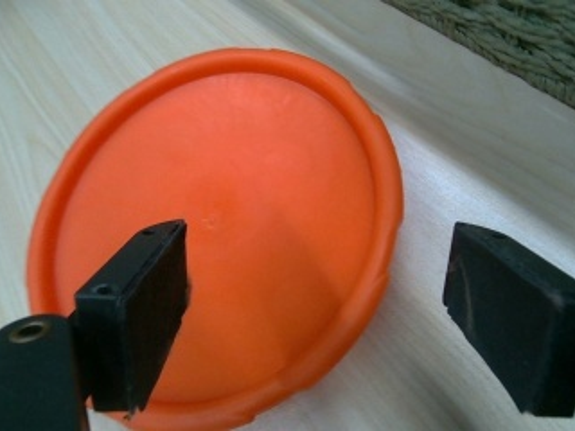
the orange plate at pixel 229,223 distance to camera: 15.7 cm.
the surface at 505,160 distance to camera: 14.1 cm.
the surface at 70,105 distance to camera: 22.0 cm.
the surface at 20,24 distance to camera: 26.9 cm.
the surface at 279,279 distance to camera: 14.3 cm.
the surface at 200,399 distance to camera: 13.0 cm.
